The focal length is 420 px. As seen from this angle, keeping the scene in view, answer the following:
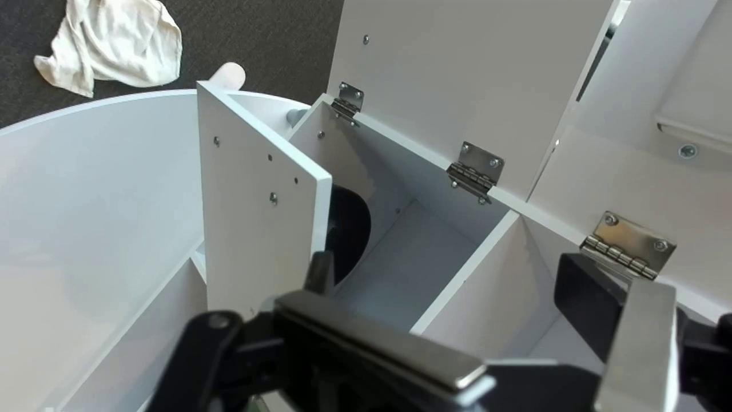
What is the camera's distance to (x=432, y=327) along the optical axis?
12.78 inches

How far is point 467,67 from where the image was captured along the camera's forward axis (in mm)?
362

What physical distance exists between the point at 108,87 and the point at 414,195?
959mm

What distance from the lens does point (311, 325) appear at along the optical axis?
0.335 ft

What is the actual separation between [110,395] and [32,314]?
13.9cm

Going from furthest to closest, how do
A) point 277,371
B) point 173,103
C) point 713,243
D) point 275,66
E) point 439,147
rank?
point 275,66 > point 173,103 > point 439,147 > point 713,243 > point 277,371

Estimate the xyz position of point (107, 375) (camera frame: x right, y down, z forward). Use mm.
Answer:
(-321, 207, 520)

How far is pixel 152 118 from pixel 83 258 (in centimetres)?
18.3

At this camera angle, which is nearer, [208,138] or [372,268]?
[208,138]

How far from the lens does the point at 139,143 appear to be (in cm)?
49.1

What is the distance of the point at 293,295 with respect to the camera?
118mm

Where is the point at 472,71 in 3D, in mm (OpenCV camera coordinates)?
(90, -116, 358)

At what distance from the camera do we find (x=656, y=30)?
268mm

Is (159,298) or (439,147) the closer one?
(439,147)

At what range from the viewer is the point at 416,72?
411 mm

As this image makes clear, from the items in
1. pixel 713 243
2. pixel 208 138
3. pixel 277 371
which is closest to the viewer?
pixel 277 371

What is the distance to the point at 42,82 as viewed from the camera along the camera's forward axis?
1043 mm

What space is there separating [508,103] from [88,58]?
3.723 feet

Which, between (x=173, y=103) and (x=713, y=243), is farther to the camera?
(x=173, y=103)

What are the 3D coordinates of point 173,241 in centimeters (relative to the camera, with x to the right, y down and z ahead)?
(-25.6, 4.4, 55.5)

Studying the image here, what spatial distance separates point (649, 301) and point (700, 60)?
0.688ft

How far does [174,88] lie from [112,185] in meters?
0.884

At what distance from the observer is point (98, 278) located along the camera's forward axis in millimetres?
513
